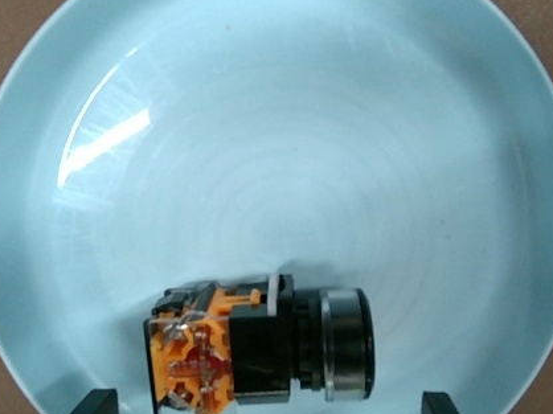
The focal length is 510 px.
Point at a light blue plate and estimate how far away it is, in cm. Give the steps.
Position in the image: (271, 101)
Edges: (38, 30), (515, 404)
Size in the image = √((515 - 38)² + (404 - 30)²) = 606 px
Actual size ≈ 18.5 cm
Depth = focal length × actual size / size in the image = 510 × 18.5 / 606 = 15.6 cm
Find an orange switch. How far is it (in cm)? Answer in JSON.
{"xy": [258, 352], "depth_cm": 14.7}
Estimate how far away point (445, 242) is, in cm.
17.5
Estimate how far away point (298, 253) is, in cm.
17.3
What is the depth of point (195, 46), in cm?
15.6
